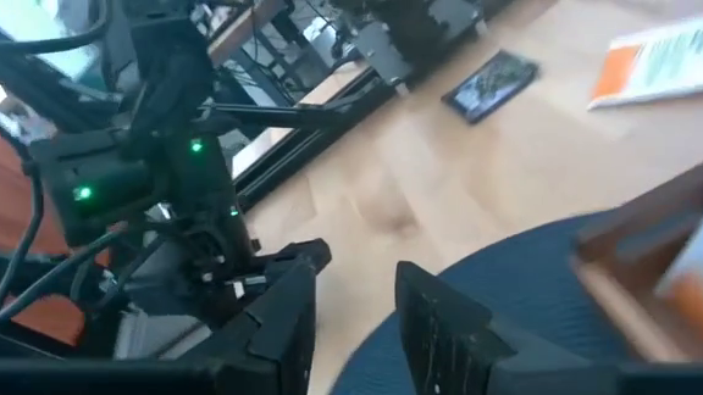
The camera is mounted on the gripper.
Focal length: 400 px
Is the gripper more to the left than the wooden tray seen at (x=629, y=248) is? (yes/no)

Yes.

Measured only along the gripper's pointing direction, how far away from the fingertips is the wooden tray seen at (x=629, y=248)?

Roughly 7.0 cm ahead of the tips.

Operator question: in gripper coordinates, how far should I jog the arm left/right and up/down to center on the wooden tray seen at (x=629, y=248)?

Move the gripper 13.3 cm to the right and 2.0 cm down.

